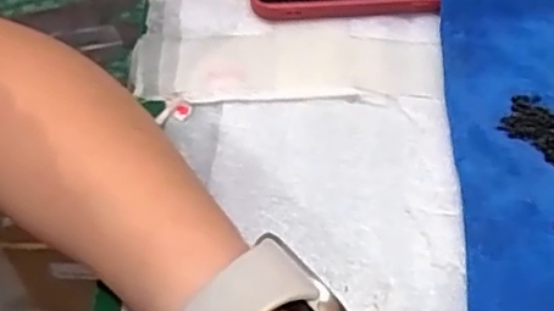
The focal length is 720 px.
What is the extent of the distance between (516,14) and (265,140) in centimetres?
16.1

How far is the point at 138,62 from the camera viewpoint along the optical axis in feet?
1.293

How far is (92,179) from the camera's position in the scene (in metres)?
0.271

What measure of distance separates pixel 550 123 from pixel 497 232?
76 mm

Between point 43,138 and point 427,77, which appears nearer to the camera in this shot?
point 43,138

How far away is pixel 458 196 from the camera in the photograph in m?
0.324

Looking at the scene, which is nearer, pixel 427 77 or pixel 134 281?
pixel 134 281

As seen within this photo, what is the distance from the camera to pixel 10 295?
4.111ft

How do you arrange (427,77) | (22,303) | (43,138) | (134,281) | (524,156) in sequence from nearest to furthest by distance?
(134,281), (43,138), (524,156), (427,77), (22,303)

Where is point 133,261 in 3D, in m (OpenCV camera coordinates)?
(-0.047, 0.035, 0.250)

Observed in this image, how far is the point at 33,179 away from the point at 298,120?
0.411 feet

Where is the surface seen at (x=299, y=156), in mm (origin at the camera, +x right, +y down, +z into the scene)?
(11, 1, 343)

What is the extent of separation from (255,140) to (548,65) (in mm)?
161

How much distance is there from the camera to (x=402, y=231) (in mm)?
316

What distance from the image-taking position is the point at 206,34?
400mm

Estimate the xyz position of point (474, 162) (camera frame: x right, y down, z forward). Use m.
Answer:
(0.094, 0.004, 0.332)

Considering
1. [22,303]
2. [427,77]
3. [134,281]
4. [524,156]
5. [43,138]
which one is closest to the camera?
[134,281]

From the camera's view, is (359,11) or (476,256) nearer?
(476,256)

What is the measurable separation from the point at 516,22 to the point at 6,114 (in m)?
0.260

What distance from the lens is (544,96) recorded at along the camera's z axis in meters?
0.356

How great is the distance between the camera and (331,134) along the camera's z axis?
352 mm

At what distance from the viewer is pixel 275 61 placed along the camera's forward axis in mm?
380

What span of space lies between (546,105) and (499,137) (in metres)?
0.036
